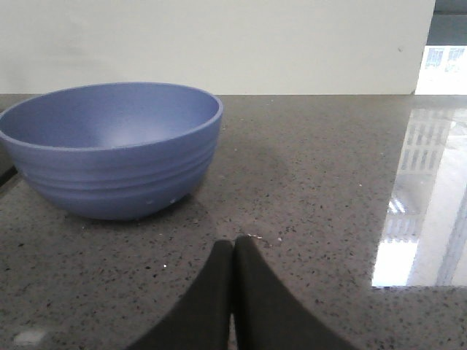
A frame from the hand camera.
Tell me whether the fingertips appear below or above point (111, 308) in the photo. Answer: above
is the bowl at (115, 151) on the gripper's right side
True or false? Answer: false
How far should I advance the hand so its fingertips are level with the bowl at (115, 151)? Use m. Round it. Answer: 0.08
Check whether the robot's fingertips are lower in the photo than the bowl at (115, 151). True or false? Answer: true
